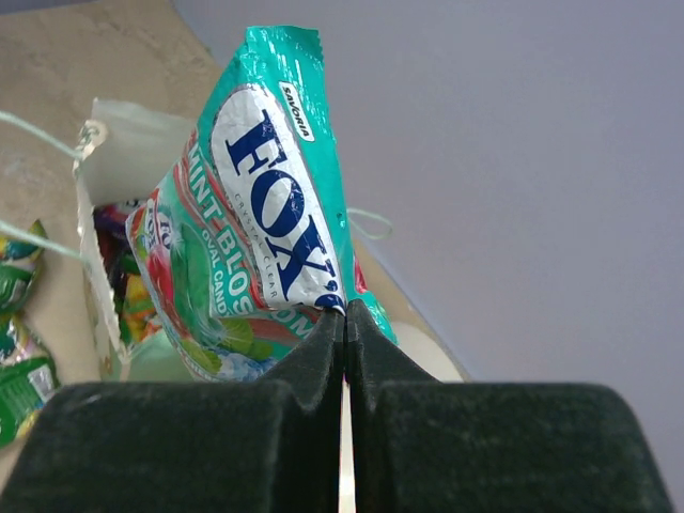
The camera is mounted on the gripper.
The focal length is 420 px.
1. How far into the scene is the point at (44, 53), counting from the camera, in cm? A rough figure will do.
59 centimetres
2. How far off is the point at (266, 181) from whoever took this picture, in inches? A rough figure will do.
5 inches
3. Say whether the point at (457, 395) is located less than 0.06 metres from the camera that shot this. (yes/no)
yes
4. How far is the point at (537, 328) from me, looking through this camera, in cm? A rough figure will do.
58 centimetres
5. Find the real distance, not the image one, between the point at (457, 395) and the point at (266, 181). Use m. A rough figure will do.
0.11 metres
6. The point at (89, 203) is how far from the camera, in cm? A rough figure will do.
31 centimetres
